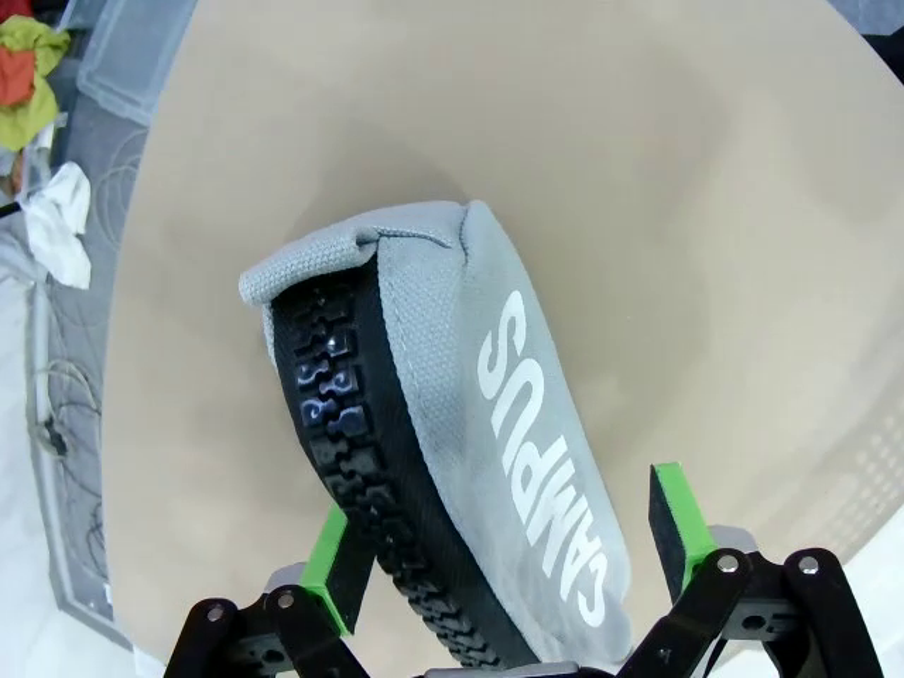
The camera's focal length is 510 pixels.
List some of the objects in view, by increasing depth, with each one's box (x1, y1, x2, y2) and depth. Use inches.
gray fabric pencil case: [240, 202, 630, 668]; 3.9 in
clear plastic bin: [78, 0, 196, 126]; 34.8 in
white cloth: [21, 162, 90, 290]; 39.5 in

